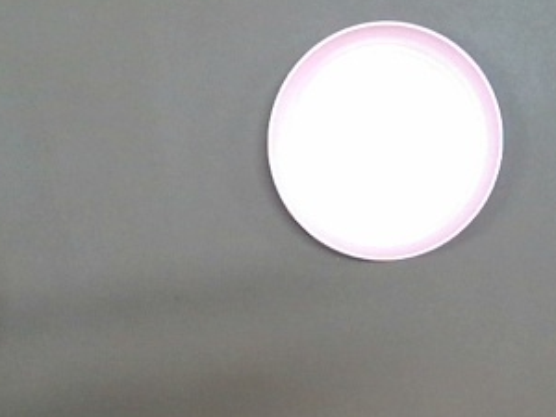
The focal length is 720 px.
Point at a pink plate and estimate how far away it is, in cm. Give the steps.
Location: (384, 130)
Edge pixels: (385, 23), (385, 258)
Size in pixels = 258 - 23 = 235 px
Actual size ≈ 19.4 cm
Distance from the camera = focal length * actual size / size in pixels = 720 * 19.4 / 235 = 59.4 cm
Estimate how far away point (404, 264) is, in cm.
62.8
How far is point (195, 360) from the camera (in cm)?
64.8
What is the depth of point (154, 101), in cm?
61.0
